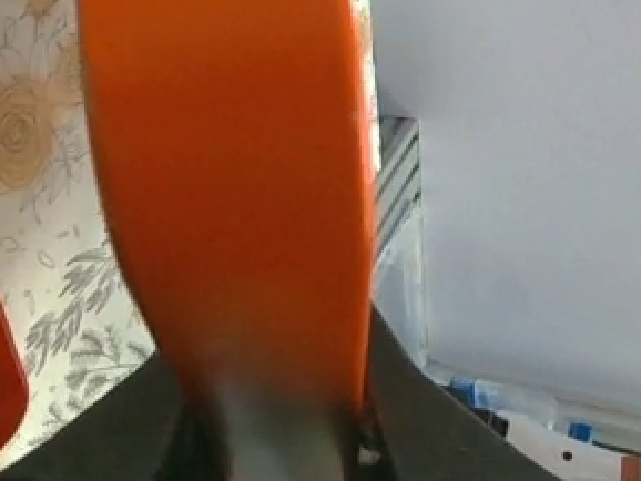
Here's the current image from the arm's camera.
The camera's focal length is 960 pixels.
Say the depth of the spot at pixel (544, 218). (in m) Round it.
0.84
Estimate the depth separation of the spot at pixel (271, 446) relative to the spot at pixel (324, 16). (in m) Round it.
0.03
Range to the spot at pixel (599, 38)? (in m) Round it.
0.72
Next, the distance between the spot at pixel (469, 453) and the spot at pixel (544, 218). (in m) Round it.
0.77
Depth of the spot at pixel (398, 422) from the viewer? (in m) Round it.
0.09
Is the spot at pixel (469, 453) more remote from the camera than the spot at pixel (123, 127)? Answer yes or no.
Yes
